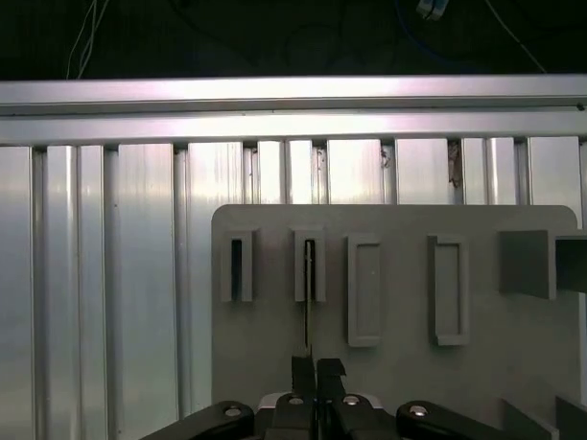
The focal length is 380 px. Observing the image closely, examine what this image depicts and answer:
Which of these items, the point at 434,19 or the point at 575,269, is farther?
the point at 434,19

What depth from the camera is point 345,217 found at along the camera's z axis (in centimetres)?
21.1

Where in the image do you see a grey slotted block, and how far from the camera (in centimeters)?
(298, 279), 19.9 centimeters

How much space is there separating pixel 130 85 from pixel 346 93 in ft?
0.405

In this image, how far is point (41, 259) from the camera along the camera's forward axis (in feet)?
0.697

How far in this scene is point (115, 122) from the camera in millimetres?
215

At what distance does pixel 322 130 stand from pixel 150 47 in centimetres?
102.2

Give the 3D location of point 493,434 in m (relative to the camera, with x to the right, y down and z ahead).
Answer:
(0.051, 0.055, 0.096)

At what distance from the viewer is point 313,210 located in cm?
21.0

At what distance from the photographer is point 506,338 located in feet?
0.693

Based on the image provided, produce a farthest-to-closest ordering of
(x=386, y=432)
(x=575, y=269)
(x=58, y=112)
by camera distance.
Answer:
1. (x=58, y=112)
2. (x=575, y=269)
3. (x=386, y=432)

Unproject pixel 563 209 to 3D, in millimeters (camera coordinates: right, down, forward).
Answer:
(155, -6, 218)

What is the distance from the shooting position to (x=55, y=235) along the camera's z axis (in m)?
0.212

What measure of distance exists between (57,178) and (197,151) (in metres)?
0.081

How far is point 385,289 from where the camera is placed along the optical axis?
8.22 inches

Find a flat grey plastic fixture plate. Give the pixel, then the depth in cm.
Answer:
(397,375), 20.7 cm

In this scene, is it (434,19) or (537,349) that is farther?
(434,19)

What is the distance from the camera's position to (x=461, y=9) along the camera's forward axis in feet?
3.559

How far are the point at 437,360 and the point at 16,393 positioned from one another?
0.769 feet
